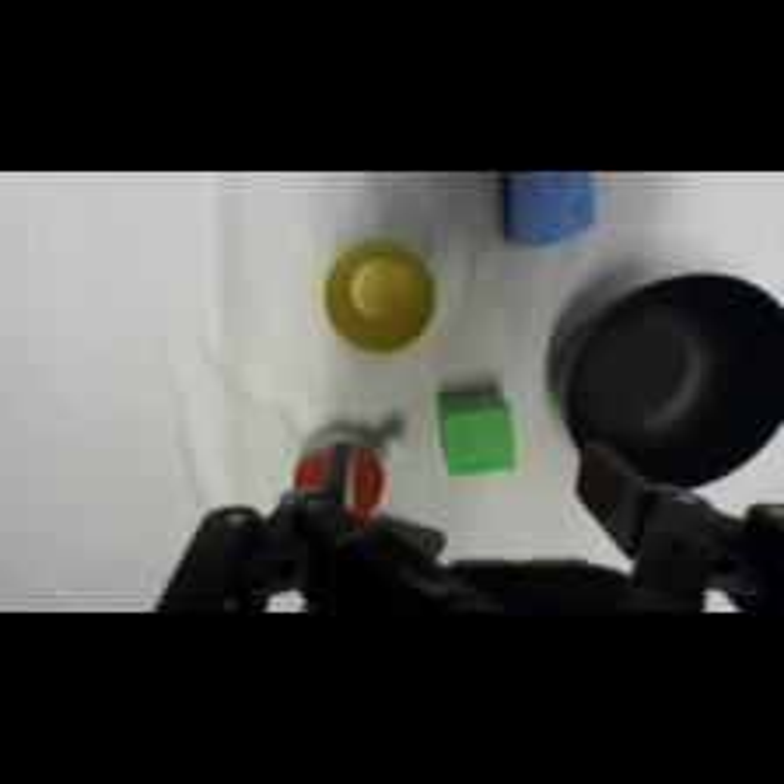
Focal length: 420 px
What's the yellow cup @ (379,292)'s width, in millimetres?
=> 91 millimetres
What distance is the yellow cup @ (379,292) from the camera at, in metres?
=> 0.367 metres
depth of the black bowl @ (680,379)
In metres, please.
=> 0.378 metres
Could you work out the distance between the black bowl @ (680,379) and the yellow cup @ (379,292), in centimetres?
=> 27.9 centimetres
